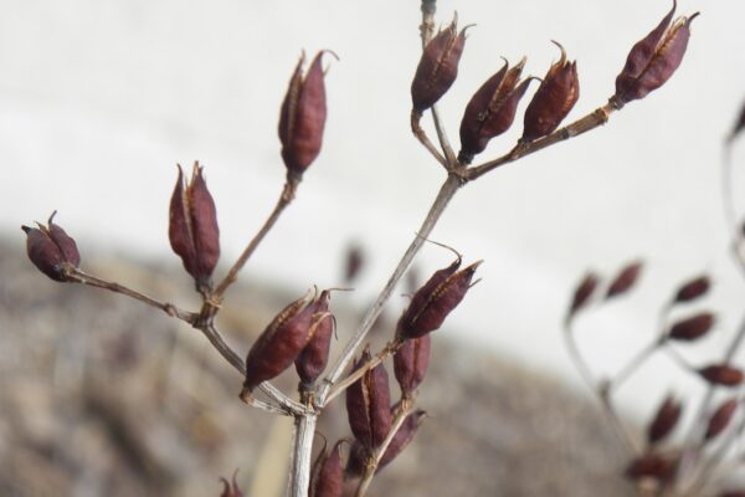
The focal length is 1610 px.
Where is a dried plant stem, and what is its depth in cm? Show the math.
Location: (391, 283)
Edges: (317, 403), (456, 177)
Span in the image = sqrt((456 - 317)**2 + (403 - 177)**2) = 265 px
True span ~ 1.6 cm
Depth = focal length * true span / span in the image = 1610 * 1.6 / 265 = 9.7 cm
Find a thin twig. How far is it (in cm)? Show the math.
Location: (546, 141)
Edges: (465, 177), (617, 108)
Span in the image = sqrt((617 - 465)**2 + (177 - 108)**2) = 167 px
True span ~ 1.0 cm
Depth = focal length * true span / span in the image = 1610 * 1.0 / 167 = 9.6 cm
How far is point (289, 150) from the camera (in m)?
0.099
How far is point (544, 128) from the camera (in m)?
0.101
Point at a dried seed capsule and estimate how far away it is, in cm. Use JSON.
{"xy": [195, 227], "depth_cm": 10.0}
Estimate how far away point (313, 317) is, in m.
0.100
